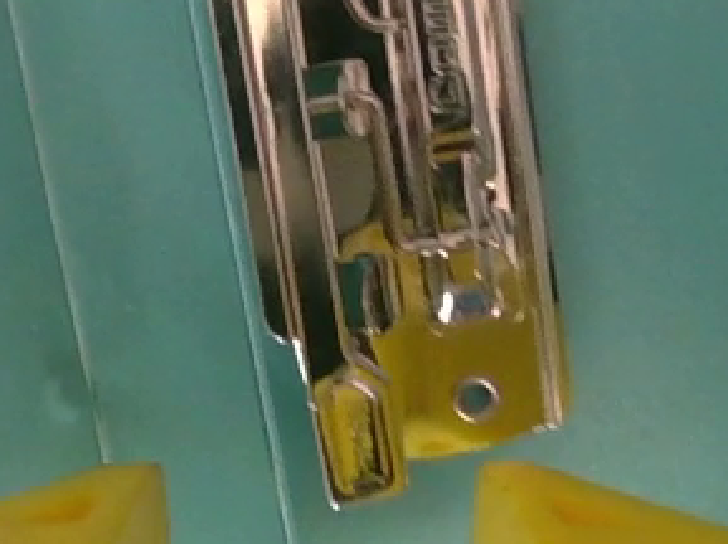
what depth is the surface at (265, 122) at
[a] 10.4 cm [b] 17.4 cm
a
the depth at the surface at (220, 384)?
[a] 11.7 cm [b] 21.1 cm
a
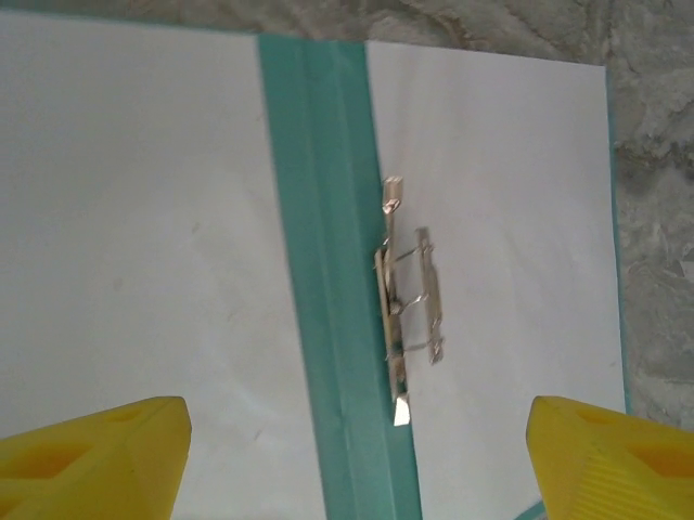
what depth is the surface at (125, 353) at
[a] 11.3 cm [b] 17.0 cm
b
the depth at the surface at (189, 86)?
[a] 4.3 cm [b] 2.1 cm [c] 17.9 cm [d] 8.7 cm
c
